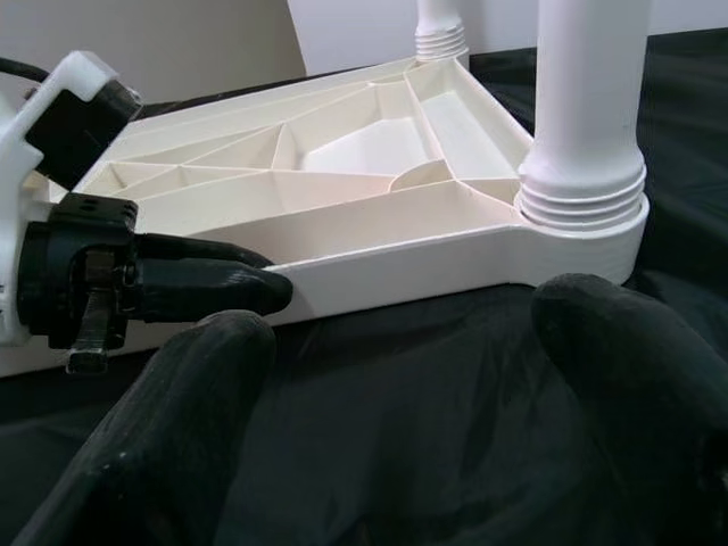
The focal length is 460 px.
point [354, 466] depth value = 16.8 cm
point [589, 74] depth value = 16.5 cm
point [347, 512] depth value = 15.5 cm
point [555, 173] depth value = 18.9 cm
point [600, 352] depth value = 7.7 cm
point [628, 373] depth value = 7.0 cm
